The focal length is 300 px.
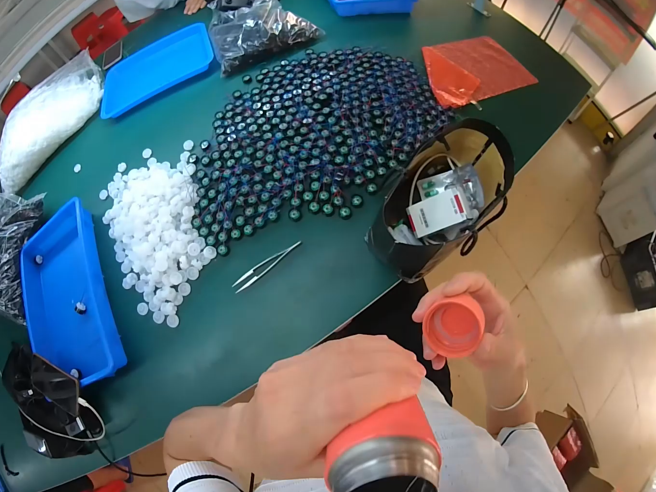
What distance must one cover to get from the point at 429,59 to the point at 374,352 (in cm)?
64.0

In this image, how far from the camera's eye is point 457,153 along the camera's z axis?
0.399 meters

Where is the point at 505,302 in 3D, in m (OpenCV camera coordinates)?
(0.161, 0.048, 0.228)

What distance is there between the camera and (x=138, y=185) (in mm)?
472

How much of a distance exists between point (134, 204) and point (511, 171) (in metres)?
0.600

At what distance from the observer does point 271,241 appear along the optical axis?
0.460 meters

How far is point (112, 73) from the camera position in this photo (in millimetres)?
597

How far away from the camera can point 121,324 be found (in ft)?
1.365

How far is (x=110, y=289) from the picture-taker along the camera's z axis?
0.433 metres

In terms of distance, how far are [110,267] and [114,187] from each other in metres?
0.176

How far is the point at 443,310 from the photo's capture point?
0.230 meters

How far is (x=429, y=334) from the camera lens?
0.225 m

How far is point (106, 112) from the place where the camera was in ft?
1.748

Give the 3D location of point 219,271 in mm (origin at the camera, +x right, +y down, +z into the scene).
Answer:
(-172, 39, 447)

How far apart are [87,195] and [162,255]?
0.310 meters

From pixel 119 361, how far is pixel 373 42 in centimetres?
83.2

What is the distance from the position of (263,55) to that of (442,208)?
1.717ft

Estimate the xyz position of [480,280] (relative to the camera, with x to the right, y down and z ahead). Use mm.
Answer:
(126, 27, 220)
